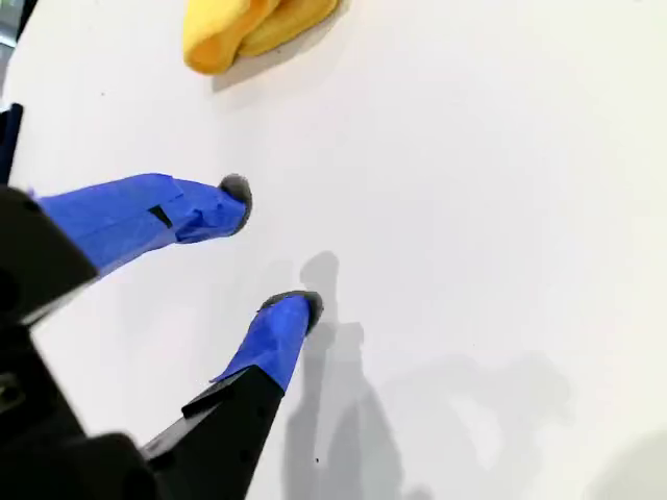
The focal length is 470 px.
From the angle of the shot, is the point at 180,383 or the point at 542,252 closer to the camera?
the point at 542,252

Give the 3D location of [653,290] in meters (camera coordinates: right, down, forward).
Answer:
(0.076, 0.010, 0.114)

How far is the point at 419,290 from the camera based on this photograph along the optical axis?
15.4 centimetres

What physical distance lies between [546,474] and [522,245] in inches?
2.39

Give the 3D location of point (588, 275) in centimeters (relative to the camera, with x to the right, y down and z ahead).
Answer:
(6.5, 0.7, 12.3)

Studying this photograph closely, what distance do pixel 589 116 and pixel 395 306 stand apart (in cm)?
8.0

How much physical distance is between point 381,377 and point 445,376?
2.3 cm

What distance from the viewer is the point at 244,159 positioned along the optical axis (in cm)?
22.9

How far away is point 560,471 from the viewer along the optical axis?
12.0cm

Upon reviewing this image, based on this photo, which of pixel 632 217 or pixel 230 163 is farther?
pixel 230 163

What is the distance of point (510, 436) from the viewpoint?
129 mm

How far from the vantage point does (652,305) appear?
113 mm

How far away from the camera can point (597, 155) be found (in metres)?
0.126

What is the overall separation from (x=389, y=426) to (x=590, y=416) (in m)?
0.060

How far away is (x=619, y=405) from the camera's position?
0.114 meters

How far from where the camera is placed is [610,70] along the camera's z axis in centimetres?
12.8

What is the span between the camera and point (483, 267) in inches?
5.57

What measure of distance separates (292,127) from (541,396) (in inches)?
5.74

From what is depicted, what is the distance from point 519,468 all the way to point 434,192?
85 mm

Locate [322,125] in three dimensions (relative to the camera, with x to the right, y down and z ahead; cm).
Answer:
(-0.6, -5.2, 19.7)
